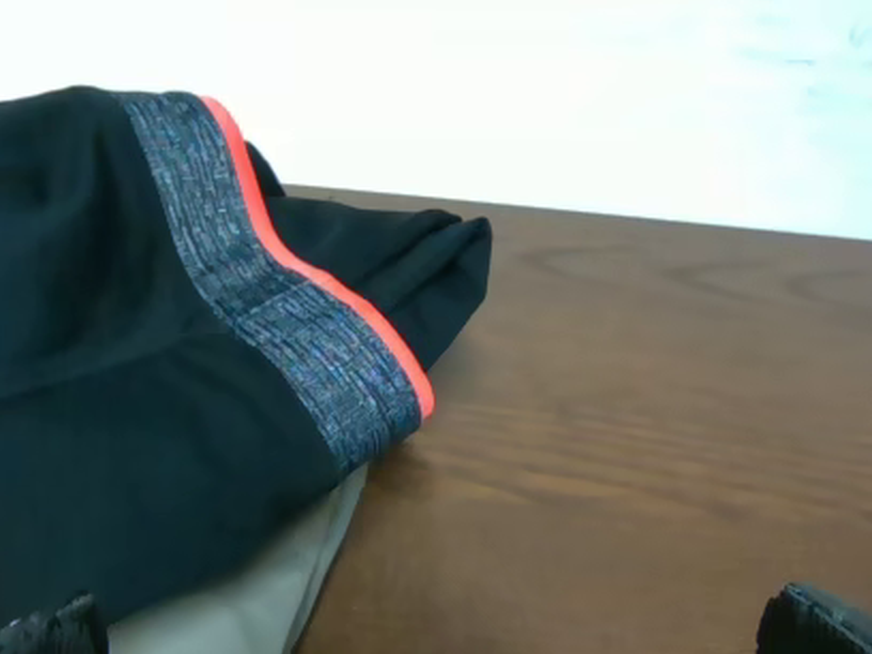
**how far in front of the tool tip is the dark fabric at <101, 439>, along the approach
Report lengths in cm. Roughly is fine. Tell me briefly.**
Still 9 cm.

**How much lateral travel brings the tool tip in line with the dark fabric at <101, 439>? Report lengths in cm. Roughly is fine. Tell me briefly.**
Maybe 9 cm to the left.

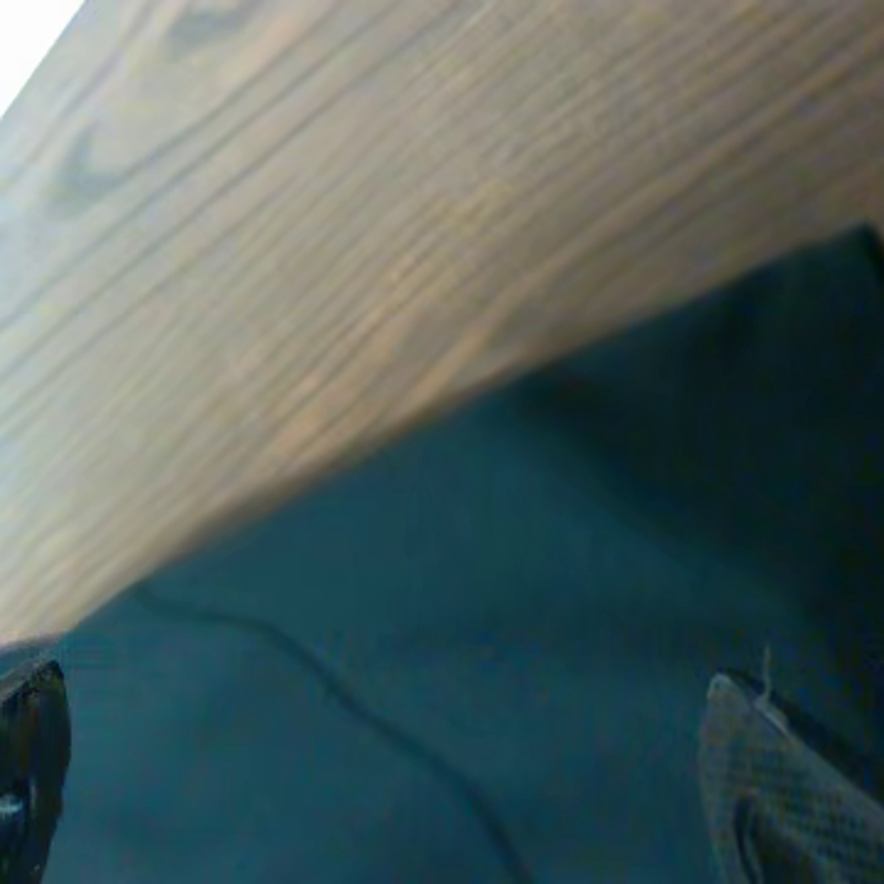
**how far in front of the tool tip is the dark fabric at <389, 691>, along the approach
Report lengths in cm. Roughly is fine. Tell me briefly.**
Still 7 cm.

